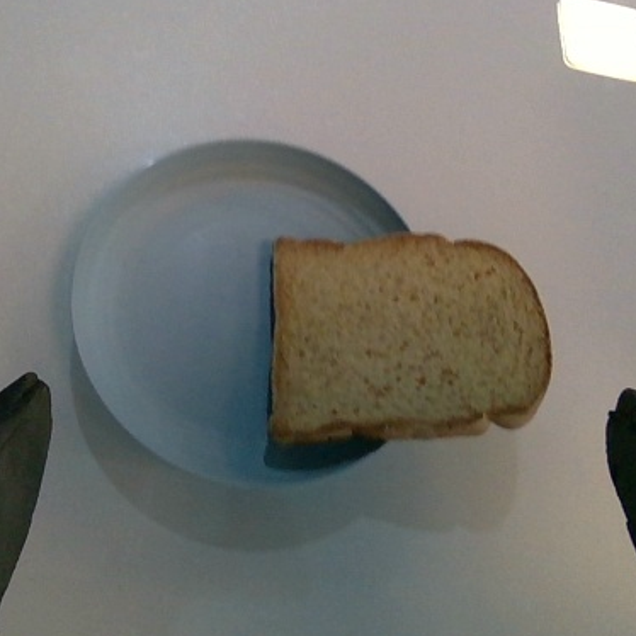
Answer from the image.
forward gripper travel left to the bread ... 20.6cm
sideways offset of the bread from fingertips ... right 6.7cm
fingertip distance (the plate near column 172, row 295) ... 28.3cm
